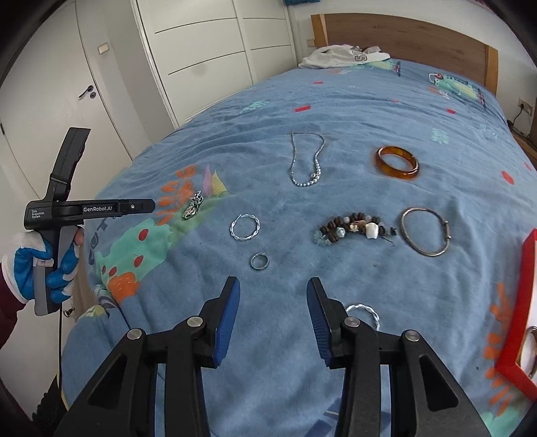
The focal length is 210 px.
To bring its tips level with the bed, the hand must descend 0.065 meters.
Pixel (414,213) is 0.000 meters above the bed.
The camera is 0.186 meters above the bed.
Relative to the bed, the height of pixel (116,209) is 0.105 meters.
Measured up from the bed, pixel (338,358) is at 0.106 meters.
